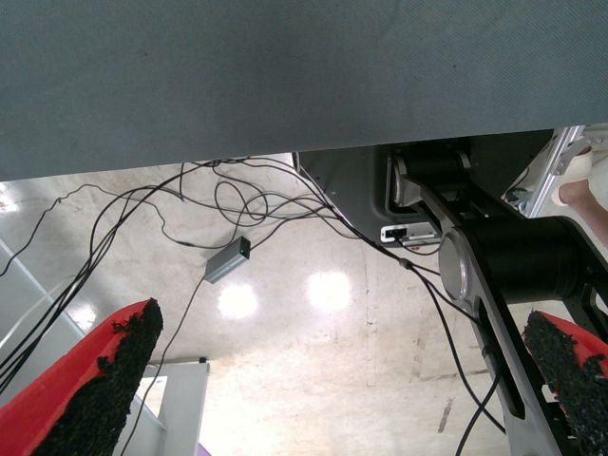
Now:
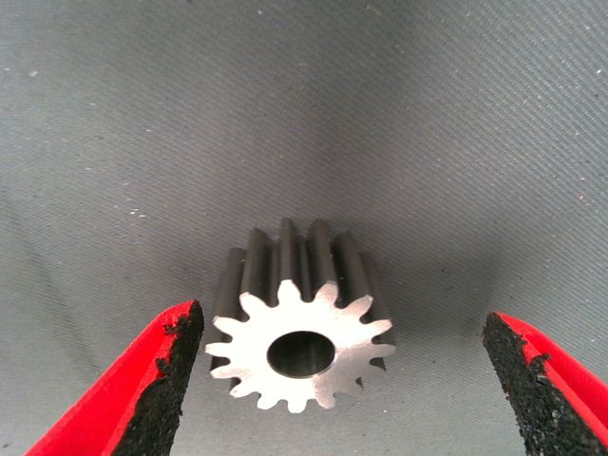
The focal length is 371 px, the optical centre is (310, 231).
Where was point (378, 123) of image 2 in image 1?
out of view
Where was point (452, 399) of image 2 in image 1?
out of view
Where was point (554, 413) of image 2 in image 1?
on the gripper
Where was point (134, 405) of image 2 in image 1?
on the gripper
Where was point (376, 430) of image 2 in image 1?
out of view
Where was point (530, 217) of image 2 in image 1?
out of view
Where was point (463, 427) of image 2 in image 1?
out of view
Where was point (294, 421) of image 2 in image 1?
out of view
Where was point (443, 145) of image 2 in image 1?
out of view
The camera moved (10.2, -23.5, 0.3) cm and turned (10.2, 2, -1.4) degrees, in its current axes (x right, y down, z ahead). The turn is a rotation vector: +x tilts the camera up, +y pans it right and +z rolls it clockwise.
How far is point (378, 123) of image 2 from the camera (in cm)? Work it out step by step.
Same point in image 1: out of view, so can't triangulate
Estimated depth ~ 8.2 cm
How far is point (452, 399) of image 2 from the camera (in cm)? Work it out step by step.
Same point in image 1: out of view, so can't triangulate
Estimated depth ~ 13.7 cm
